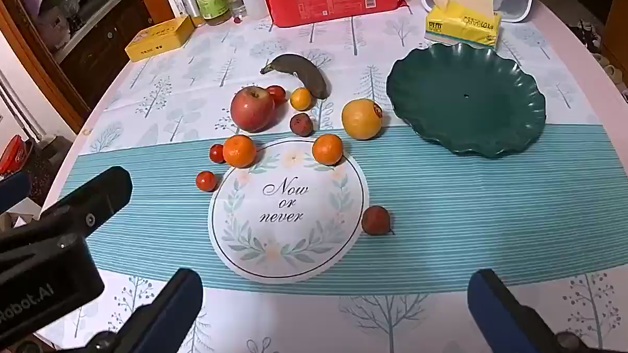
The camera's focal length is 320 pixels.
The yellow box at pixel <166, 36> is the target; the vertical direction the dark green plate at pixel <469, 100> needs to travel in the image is up.
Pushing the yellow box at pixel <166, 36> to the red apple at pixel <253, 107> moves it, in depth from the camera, closer
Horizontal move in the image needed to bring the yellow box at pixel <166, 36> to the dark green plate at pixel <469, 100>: right.
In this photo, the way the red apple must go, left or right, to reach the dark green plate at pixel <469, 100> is right.
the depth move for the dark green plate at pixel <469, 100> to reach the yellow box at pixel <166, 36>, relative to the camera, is farther
